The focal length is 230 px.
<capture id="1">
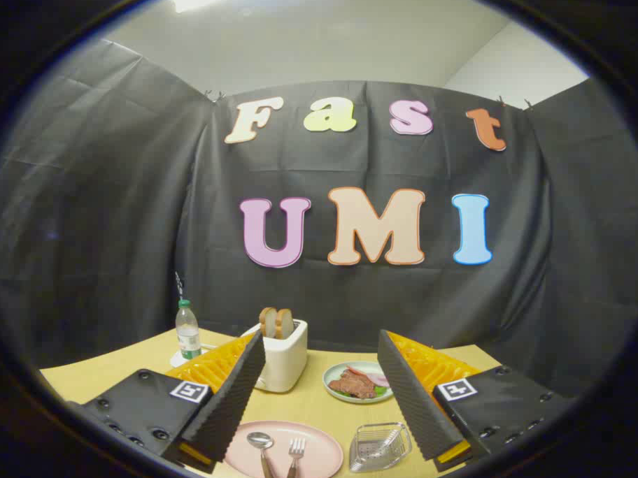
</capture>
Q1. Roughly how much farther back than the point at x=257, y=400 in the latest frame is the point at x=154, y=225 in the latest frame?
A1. About 15.6 inches.

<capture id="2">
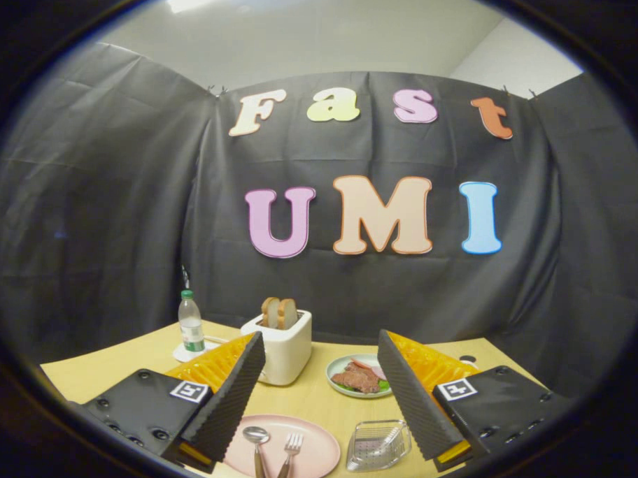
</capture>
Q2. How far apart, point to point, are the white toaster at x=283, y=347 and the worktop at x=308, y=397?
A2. About 6.0 inches.

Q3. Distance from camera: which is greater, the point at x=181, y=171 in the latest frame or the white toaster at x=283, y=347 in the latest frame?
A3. The point at x=181, y=171 in the latest frame.

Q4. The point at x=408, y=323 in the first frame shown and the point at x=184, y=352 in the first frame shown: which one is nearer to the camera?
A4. The point at x=184, y=352 in the first frame shown.

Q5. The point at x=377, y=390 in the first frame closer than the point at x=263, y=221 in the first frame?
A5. Yep.

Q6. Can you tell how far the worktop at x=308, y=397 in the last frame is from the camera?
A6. About 15.0 inches.

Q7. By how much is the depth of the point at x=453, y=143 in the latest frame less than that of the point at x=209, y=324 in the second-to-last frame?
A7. 6.7 inches.

